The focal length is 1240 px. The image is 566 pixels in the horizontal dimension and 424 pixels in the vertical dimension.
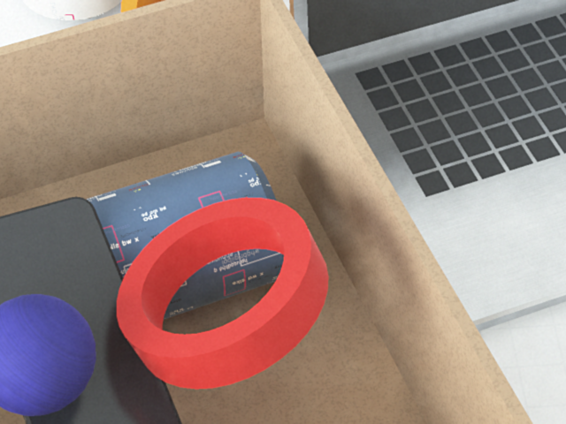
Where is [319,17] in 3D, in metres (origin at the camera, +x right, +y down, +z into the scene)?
(0.023, -0.125, 0.794)

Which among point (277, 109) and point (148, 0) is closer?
point (277, 109)

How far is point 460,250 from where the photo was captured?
2.397 ft

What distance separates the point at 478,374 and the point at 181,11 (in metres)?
0.28

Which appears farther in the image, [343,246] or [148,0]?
[148,0]

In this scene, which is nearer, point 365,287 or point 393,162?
point 365,287

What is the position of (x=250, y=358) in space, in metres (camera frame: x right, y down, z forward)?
(-0.015, 0.067, 0.570)

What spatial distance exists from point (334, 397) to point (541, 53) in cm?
29.2

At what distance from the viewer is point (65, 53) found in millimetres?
699

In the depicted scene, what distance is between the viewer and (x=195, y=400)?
68.2cm

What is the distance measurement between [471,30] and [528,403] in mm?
280

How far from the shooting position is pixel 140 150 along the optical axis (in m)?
0.79

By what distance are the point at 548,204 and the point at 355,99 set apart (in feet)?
0.47

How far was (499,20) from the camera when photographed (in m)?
0.85

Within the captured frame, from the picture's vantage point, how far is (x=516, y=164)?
0.77m

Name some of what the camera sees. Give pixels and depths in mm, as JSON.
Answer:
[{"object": "ball", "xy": [34, 354], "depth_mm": 553}]

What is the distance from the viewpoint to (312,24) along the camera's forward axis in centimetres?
79.6

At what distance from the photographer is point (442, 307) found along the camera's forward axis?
0.59m
